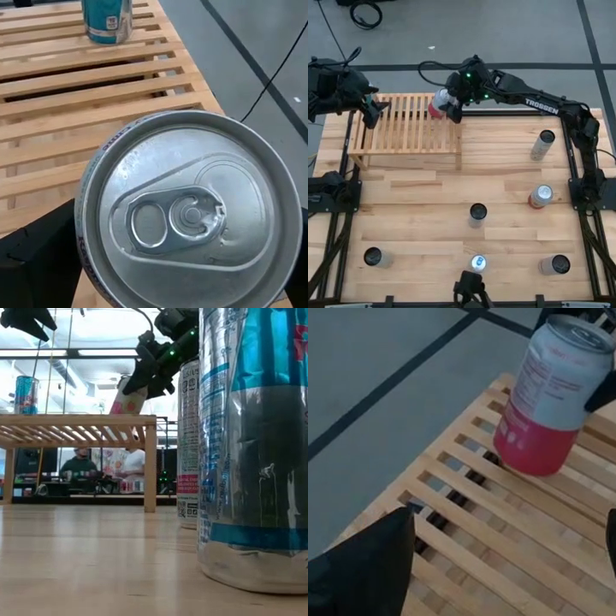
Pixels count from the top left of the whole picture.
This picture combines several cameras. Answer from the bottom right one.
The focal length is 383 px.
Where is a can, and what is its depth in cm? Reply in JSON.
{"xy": [554, 397], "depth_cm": 27.7}
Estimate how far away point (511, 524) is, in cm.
32.4
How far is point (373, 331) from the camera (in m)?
2.151
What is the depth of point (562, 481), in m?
0.347
